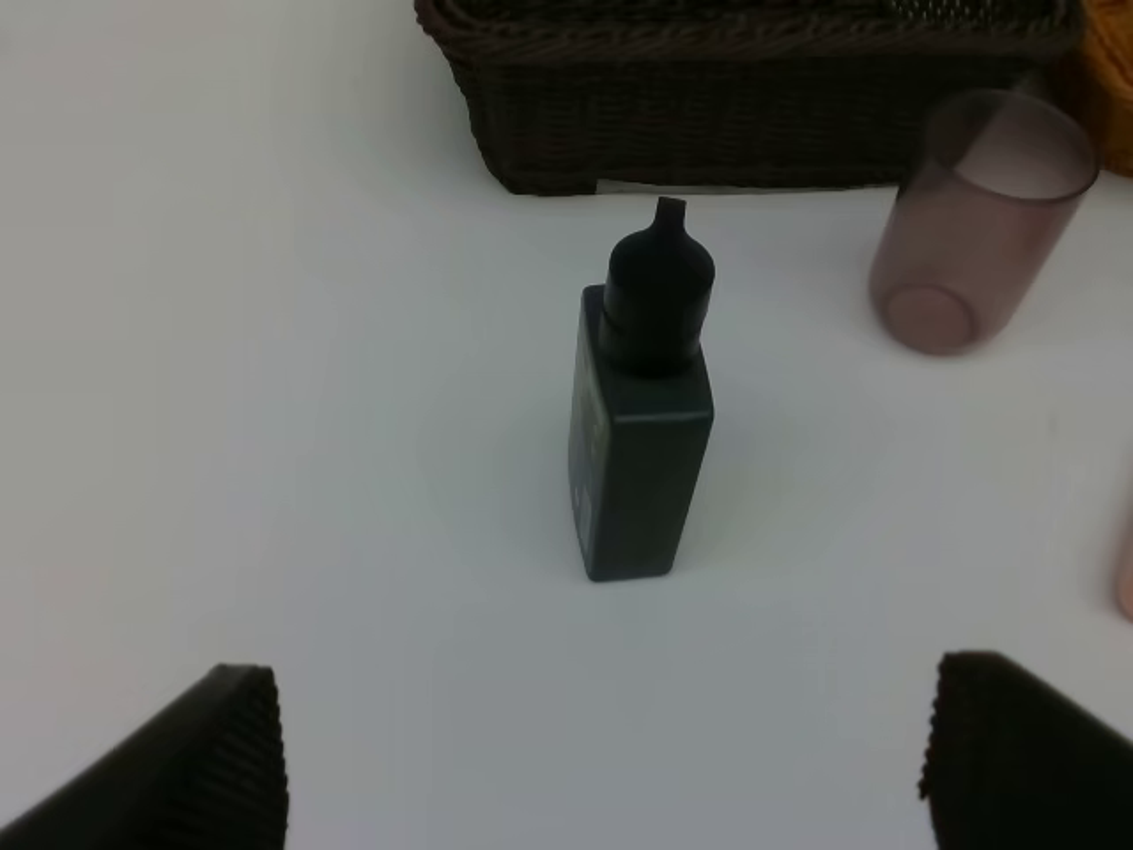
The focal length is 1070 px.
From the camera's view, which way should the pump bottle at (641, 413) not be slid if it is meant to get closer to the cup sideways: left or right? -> left
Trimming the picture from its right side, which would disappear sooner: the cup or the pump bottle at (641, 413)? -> the cup
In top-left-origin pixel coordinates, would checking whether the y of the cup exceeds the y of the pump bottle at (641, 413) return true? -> no
